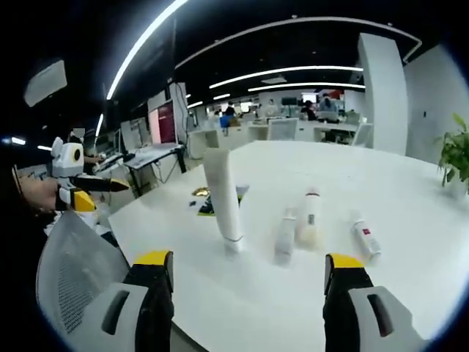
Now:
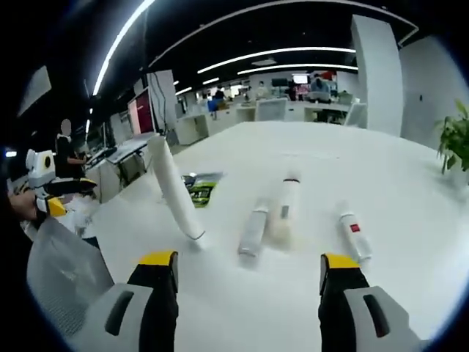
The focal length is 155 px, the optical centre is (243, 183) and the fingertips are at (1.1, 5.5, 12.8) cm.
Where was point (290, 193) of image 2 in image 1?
[313, 205]
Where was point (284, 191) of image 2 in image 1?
[308, 203]
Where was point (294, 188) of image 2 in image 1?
[316, 200]
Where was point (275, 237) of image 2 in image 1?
[305, 240]
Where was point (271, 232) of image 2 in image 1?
[301, 235]
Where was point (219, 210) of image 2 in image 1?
[250, 219]
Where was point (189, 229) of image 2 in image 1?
[230, 232]
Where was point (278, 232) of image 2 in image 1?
[307, 236]
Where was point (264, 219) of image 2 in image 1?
[294, 225]
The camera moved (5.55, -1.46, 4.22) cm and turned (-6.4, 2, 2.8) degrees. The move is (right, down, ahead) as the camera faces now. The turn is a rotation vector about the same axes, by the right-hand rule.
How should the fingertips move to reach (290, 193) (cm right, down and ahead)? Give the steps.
Same point in image 1: (313, 205)
Lens distortion: too large to triangulate
Depth by eye ≈ 26.6 cm
Right of the camera ≈ 8.2 cm
Down from the camera ≈ 1.8 cm
From the fingertips = (right, down, depth) - fingertips = (8.2, 1.8, 26.6) - (1.1, 5.5, 12.8) = (7.1, -3.7, 13.8) cm
Would closing now pinch that exact spot? no
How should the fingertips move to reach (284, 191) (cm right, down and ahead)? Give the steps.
Same point in image 1: (308, 203)
Lens distortion: too large to triangulate
Depth by eye ≈ 27.6 cm
Right of the camera = (x - centre x) · depth / focal length = (284 - 243) · 27.6 / 155 = 7.3 cm
Down from the camera = (y - centre y) · depth / focal length = (191 - 183) · 27.6 / 155 = 1.4 cm
From the fingertips = (right, down, depth) - fingertips = (7.3, 1.4, 27.6) - (1.1, 5.5, 12.8) = (6.2, -4.1, 14.8) cm
Would closing now pinch that exact spot? no
